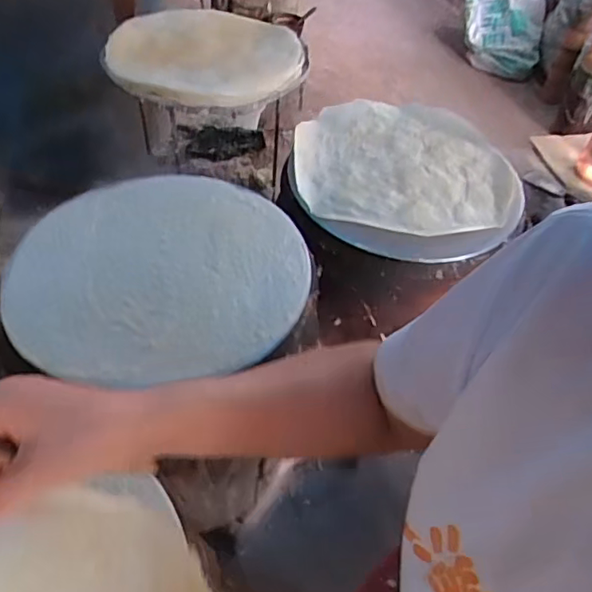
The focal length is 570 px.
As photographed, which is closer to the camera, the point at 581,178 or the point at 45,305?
the point at 45,305

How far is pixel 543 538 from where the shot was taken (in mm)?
259

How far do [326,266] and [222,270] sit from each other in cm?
20.5

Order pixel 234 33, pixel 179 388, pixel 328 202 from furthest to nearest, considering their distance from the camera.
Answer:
1. pixel 234 33
2. pixel 328 202
3. pixel 179 388

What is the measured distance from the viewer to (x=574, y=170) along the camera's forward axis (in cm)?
118.0

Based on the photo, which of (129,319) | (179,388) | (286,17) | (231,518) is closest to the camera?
(179,388)

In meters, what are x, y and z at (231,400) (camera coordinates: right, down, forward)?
(-0.043, 0.070, 0.380)

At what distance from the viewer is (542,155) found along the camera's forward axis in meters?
1.223

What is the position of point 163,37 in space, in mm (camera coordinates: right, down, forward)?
(-269, -525, 1147)

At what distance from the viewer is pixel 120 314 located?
661mm

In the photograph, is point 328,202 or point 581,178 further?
point 581,178

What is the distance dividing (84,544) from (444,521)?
0.225m

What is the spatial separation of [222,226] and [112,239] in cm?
14.8

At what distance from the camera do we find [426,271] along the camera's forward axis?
32.57 inches

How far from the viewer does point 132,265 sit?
2.352 feet

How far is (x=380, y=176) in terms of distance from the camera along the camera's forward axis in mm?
927

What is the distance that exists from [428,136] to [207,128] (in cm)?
53.6

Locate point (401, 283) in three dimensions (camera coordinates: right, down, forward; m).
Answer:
(0.160, -0.019, 0.855)

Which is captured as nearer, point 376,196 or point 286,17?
point 376,196

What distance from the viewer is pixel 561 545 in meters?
0.253

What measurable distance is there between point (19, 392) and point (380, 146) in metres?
0.804

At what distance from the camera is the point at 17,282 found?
689 mm

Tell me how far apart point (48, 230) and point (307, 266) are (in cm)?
35.5
